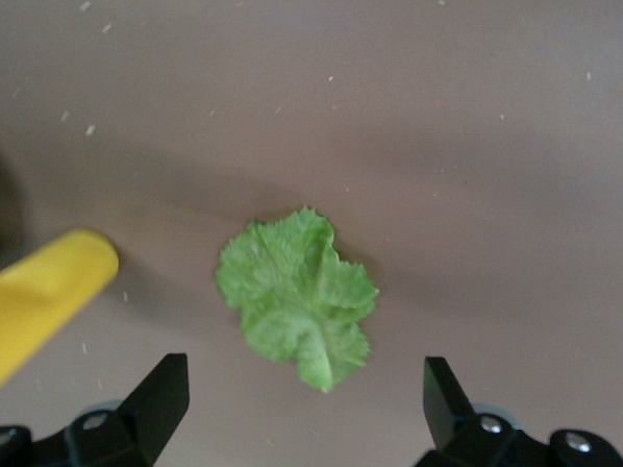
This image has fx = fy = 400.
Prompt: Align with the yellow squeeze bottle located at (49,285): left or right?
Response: left

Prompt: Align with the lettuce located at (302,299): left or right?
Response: left

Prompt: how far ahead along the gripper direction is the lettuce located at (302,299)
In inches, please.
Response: 5.8 inches

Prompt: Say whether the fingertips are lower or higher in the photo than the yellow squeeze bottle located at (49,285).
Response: lower

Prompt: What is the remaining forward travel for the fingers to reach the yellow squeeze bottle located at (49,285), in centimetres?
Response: 8.4 centimetres

